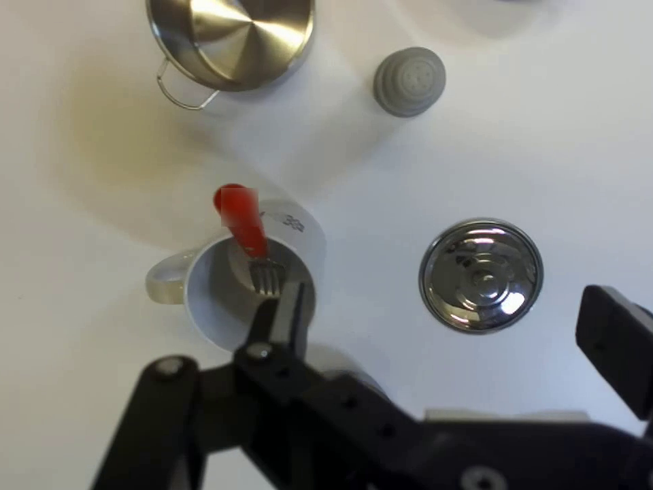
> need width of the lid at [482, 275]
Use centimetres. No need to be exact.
10 cm
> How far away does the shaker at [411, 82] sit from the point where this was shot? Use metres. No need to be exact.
0.29 m
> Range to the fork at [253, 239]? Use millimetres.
248 mm
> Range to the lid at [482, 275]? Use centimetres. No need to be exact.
39 cm
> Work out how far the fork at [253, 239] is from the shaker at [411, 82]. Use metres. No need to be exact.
0.13 m
